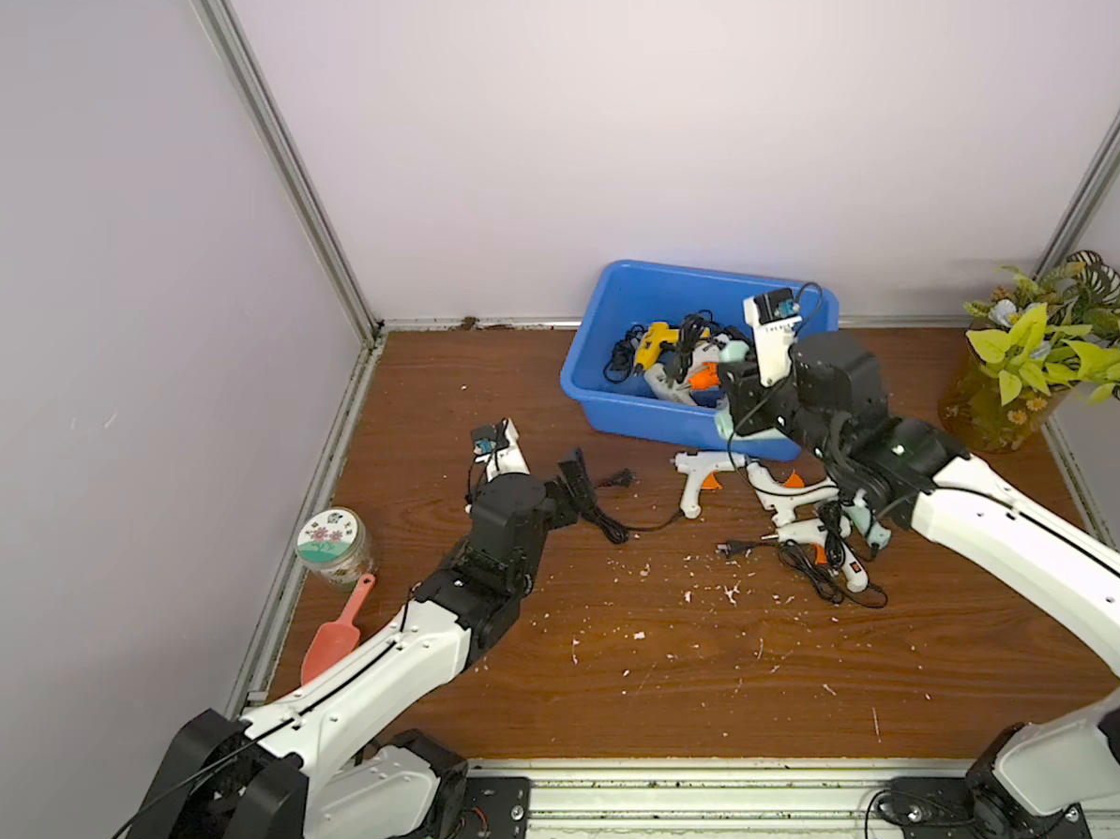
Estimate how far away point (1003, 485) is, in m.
0.52
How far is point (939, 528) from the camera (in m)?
0.53
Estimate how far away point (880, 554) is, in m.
0.94
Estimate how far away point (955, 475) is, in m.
0.53
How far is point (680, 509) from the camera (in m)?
0.99
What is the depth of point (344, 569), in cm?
88.4
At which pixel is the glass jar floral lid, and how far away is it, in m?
(335, 543), 0.881 m
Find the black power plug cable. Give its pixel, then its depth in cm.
(575, 484), 77.0 cm
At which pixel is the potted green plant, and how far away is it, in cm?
(1036, 342), 88.4 cm
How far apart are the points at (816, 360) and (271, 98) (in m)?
0.85
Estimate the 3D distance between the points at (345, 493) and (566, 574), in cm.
37.4
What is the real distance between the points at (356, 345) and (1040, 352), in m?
1.14
